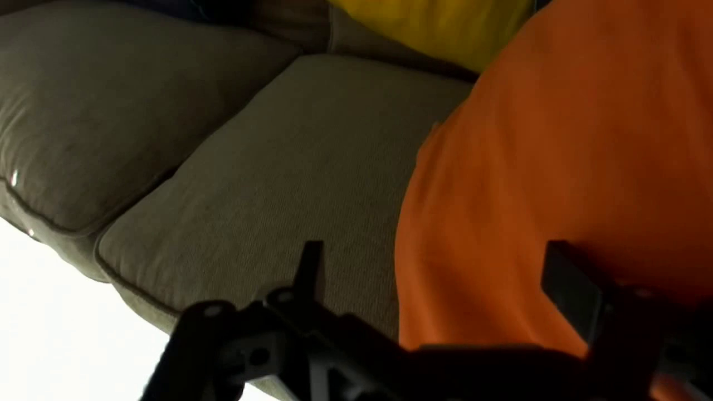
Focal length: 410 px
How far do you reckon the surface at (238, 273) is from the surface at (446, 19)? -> About 15.1 inches apart.
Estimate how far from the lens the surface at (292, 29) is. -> Maybe 29.2 inches.
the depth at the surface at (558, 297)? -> 5.8 inches, roughly.
